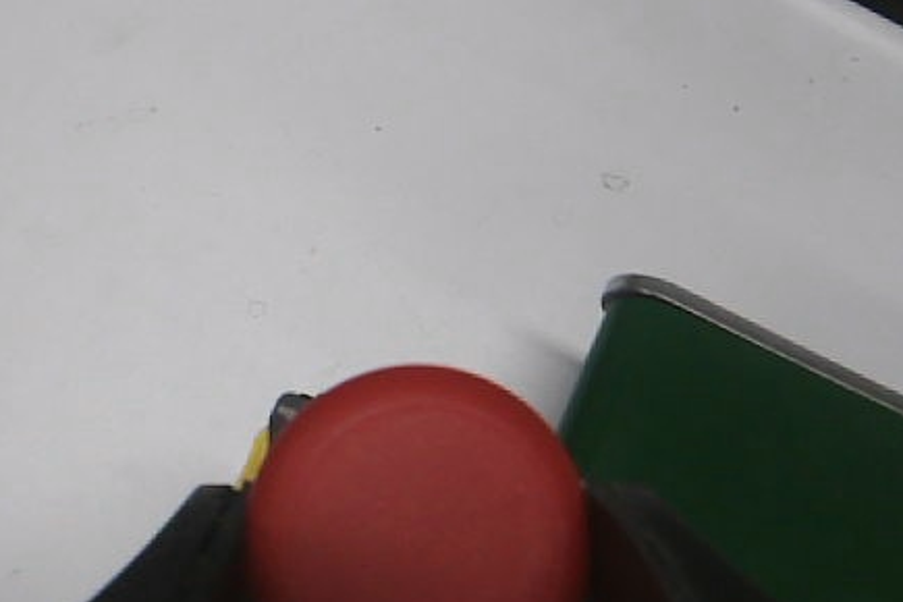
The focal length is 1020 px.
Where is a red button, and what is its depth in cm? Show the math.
Pixel: (418, 546)
Edge pixels: (248, 548), (588, 548)
Span in the image = 588 - 248 = 340 px
Physical span: about 3.7 cm
Distance from the camera = focal length * physical span / span in the image = 1020 * 3.7 / 340 = 11.1 cm
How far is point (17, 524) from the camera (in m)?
0.273
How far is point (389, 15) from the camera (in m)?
0.343
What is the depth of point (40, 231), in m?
0.299
